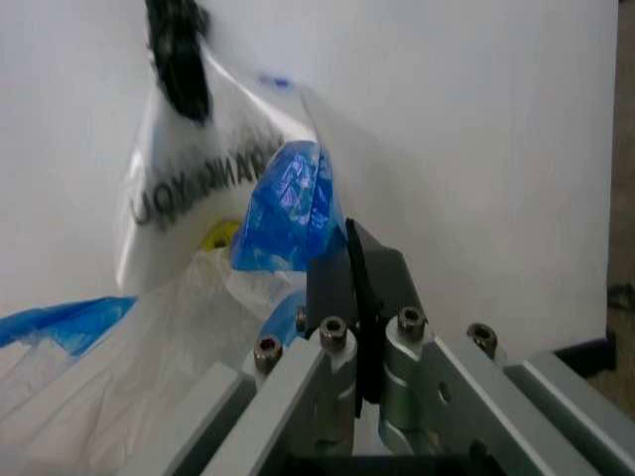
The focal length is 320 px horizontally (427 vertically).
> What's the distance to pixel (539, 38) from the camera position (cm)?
38.4 centimetres
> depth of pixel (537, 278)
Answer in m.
0.490 metres
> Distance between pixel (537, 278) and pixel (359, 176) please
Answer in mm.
303 millimetres
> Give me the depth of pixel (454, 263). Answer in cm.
48.8 centimetres
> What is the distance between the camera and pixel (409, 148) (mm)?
436 millimetres
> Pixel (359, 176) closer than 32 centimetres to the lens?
no
